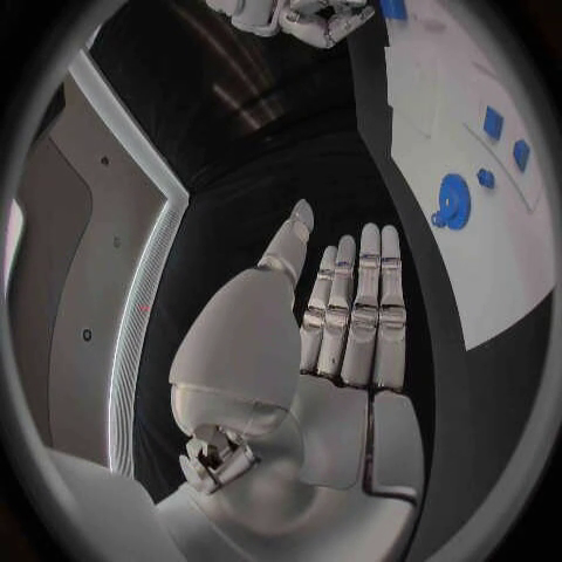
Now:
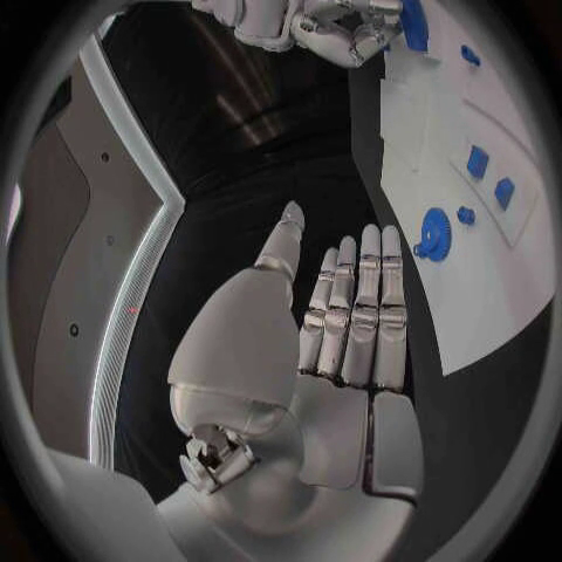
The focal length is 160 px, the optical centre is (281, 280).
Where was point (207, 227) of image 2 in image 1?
[213, 217]
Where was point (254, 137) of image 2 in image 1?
[253, 122]
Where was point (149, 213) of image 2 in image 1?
[153, 211]
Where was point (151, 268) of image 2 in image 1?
[160, 265]
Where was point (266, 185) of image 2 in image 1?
[270, 169]
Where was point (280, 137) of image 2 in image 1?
[280, 119]
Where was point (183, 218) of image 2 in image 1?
[188, 211]
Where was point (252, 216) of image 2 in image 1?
[258, 201]
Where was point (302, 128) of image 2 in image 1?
[303, 107]
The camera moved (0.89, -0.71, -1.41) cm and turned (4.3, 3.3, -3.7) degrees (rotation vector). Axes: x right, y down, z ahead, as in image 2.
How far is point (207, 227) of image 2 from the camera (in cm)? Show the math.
In image 1: (213, 217)
Lens distortion: too large to triangulate
Depth by eye ≈ 117.1 cm
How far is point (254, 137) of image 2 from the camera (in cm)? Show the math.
In image 1: (253, 122)
Lens distortion: too large to triangulate
Depth by eye ≈ 109.2 cm
